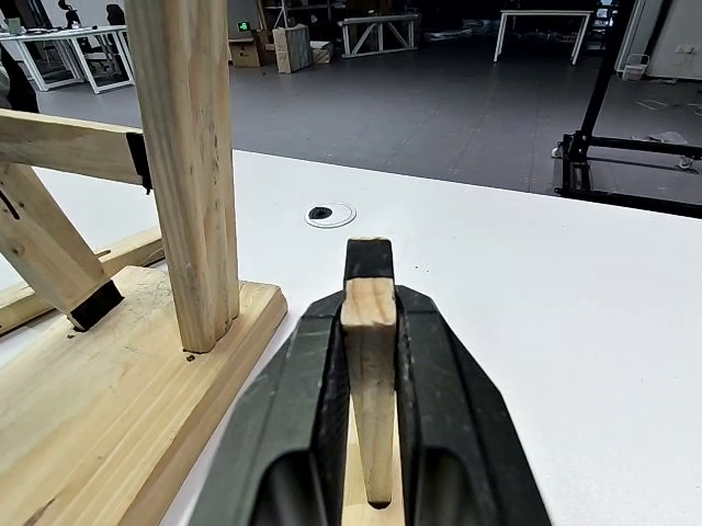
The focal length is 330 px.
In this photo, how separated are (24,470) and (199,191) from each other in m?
0.149

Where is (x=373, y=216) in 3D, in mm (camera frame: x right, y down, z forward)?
(13, -63, 331)

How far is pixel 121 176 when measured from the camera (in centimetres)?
14.9

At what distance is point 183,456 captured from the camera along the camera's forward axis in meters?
0.164

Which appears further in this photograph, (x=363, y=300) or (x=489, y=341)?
(x=489, y=341)

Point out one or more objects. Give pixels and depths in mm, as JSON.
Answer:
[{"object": "round grommet", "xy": [328, 216], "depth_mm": 338}, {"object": "short crossbar", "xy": [371, 384], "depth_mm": 90}]

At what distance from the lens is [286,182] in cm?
39.6

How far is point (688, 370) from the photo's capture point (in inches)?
7.55

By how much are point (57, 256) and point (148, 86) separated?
0.478 ft

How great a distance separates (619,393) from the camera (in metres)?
0.185

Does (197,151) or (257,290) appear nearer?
(197,151)

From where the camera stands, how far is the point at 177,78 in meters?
0.116

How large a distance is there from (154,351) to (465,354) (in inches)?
7.50

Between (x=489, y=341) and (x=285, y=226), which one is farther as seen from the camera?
(x=285, y=226)

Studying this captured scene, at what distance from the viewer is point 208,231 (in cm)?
16.2

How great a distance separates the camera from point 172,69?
0.375 ft

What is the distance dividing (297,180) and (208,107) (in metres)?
0.269

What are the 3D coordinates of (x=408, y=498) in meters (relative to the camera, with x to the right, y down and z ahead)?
(0.009, 0.039, 0.060)
